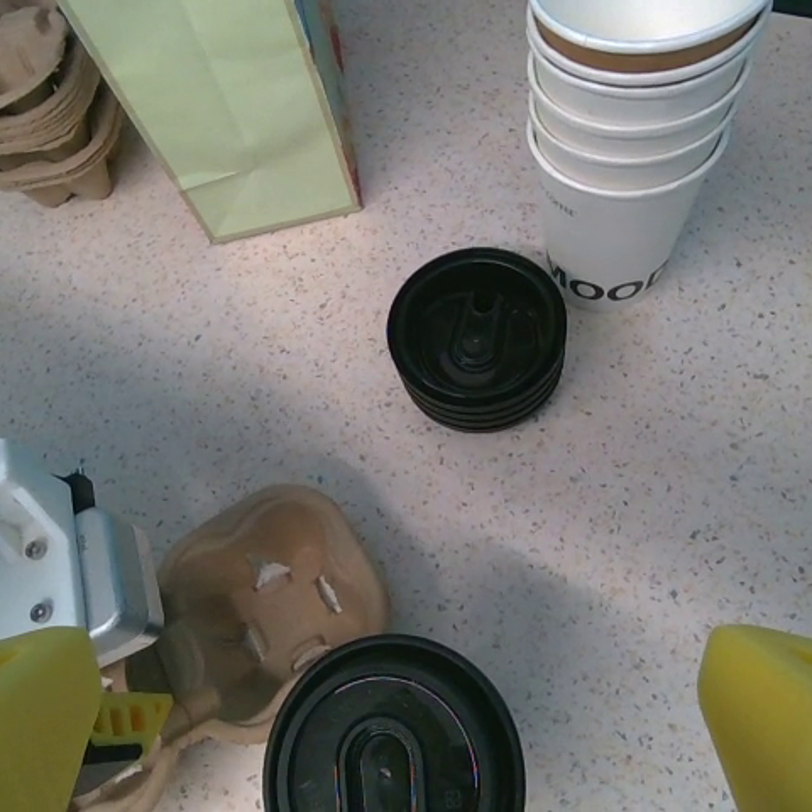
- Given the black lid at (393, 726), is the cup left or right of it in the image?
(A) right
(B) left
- A
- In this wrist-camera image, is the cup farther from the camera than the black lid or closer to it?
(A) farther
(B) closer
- A
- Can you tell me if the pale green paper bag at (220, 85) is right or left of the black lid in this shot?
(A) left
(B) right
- A
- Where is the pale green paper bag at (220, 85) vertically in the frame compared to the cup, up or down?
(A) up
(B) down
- A
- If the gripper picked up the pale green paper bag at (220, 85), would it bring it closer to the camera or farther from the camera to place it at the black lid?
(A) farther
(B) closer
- B
